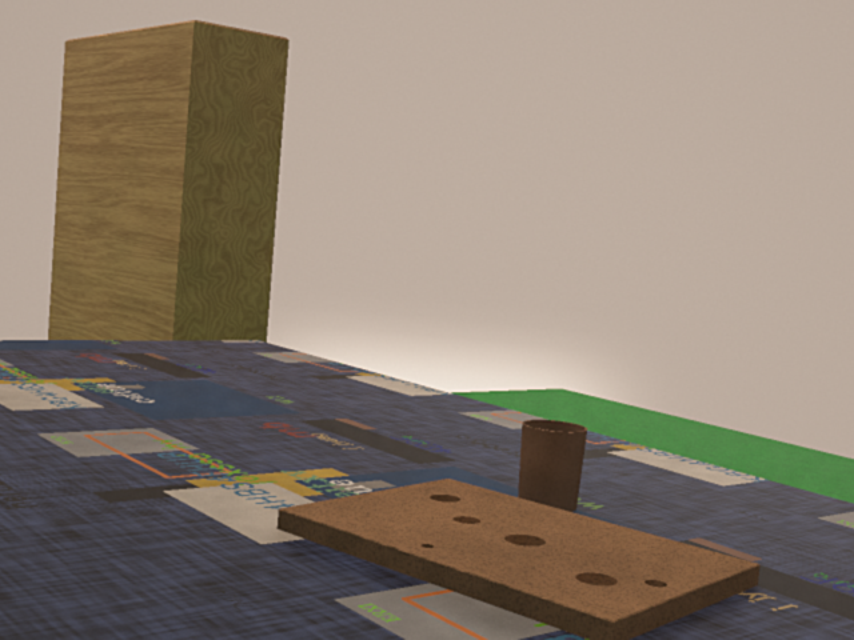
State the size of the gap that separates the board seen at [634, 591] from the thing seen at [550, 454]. 1.7 centimetres.
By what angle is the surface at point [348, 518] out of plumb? 90 deg.
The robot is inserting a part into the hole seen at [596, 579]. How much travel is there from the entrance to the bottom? 0.4 centimetres.
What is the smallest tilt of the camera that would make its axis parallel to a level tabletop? 5 deg.
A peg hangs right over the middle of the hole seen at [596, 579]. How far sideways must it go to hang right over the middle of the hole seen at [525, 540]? 5.7 centimetres.
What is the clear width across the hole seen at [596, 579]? 1.7 centimetres.
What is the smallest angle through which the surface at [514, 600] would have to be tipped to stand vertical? 0 deg.
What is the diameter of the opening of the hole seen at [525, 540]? 1.9 centimetres.
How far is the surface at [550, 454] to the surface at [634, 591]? 15.8 centimetres.
